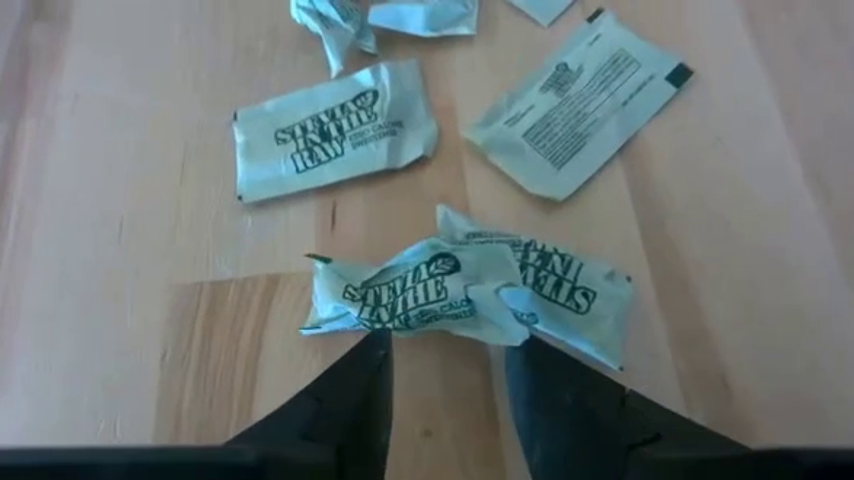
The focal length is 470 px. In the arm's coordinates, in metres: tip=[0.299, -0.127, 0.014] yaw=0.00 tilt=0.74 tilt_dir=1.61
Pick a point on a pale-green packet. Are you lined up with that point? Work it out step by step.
Pale-green packet: pixel (430, 291)
Spot straight below the gripper: (451, 349)
Error right in the image ≈ -0.005 m
Error up in the image ≈ 0.010 m
Image right, in the arm's axes = (cos(yaw), sin(yaw)) = (cos(0.00), sin(0.00)) = (1.000, 0.000)
Image up, in the arm's axes = (-sin(yaw), cos(yaw)) = (0.000, 1.000)
Move = error right × image right + error up × image up = -0.005 × (1.000, 0.000) + 0.010 × (0.000, 1.000) = (-0.005, 0.010) m
New position = tip + move = (0.299, -0.127) + (-0.005, 0.010) = (0.294, -0.117) m
Distance to move = √((-0.005)² + 0.010²) = 0.011 m
Lined up (within 0.02 m)? 0.011 < 0.02, so yes
